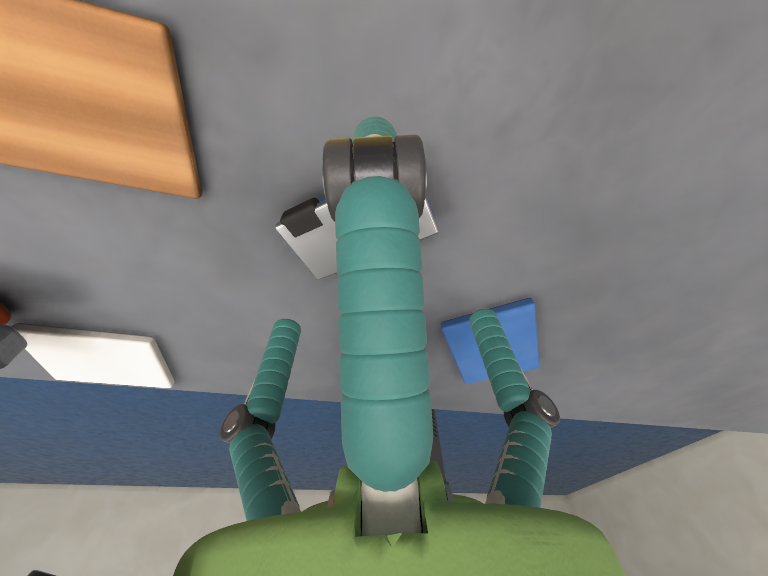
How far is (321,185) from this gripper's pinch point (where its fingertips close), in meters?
0.10

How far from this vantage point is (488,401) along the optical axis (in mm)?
423

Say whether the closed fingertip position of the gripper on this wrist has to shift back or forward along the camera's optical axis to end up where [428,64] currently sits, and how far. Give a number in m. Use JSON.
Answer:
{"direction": "forward", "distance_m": 0.024}

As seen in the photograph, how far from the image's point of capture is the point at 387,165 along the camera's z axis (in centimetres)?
4.5

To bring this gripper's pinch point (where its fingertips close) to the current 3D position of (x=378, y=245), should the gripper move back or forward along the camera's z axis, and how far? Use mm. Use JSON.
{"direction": "back", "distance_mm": 91}

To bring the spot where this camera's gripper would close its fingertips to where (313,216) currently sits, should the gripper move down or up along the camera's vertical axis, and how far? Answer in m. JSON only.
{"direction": "up", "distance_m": 0.042}

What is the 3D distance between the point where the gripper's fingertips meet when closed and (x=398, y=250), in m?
0.09

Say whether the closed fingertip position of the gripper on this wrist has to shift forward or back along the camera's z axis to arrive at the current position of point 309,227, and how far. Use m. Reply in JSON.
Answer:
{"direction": "forward", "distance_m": 0.064}

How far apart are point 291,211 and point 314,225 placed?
0.02m

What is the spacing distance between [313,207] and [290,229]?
2.3 cm

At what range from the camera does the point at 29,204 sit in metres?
0.20

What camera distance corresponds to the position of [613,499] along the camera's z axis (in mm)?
3783

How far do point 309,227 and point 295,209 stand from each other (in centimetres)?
1.4

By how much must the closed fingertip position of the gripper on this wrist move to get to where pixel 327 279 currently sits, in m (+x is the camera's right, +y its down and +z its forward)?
(-0.049, -0.003, 0.124)

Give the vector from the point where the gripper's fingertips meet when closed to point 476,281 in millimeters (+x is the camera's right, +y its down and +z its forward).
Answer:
(84, -1, 131)

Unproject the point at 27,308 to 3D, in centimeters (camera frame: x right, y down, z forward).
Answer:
(-32.6, 1.9, 26.9)

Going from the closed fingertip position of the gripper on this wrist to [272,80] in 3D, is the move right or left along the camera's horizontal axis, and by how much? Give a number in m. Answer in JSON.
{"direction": "left", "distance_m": 0.060}

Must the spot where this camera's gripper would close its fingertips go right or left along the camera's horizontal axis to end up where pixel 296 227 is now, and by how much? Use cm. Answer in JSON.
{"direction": "left", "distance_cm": 5.8}

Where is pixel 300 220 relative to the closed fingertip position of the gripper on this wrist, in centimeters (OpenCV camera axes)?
(-5.4, -3.9, 6.0)

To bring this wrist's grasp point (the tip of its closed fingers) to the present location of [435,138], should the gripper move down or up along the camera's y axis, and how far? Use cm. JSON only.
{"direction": "up", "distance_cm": 8.8}
